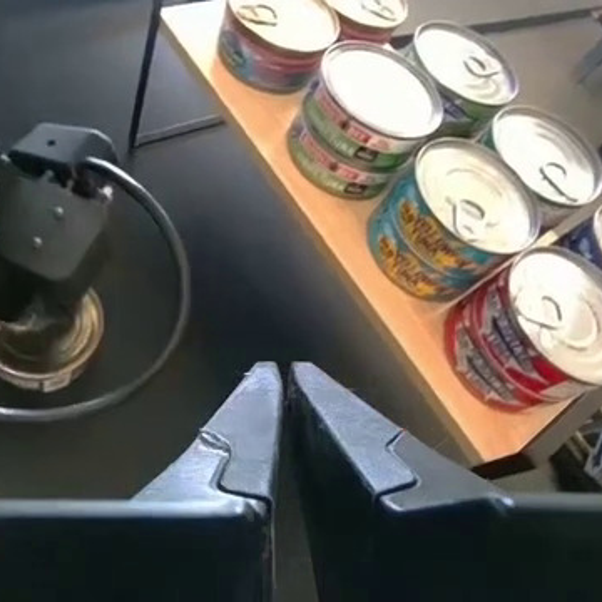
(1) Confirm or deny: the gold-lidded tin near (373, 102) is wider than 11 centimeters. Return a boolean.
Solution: false
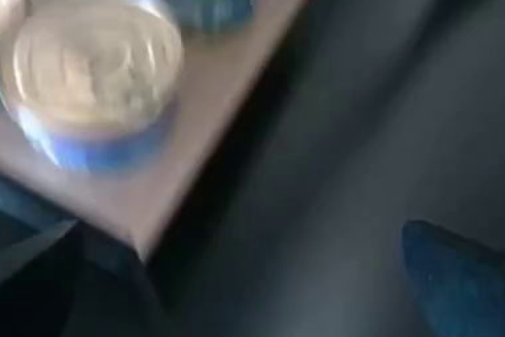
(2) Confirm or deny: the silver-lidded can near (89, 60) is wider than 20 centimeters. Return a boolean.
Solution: false
